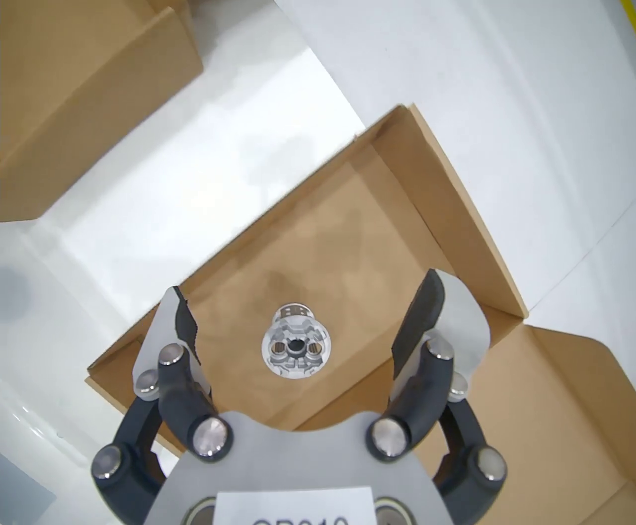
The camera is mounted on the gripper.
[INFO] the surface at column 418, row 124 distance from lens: 16.1 centimetres
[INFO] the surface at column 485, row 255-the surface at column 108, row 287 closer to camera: the surface at column 485, row 255
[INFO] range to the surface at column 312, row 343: 19.8 centimetres
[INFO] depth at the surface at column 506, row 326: 21.2 centimetres
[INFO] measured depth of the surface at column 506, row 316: 22.0 centimetres
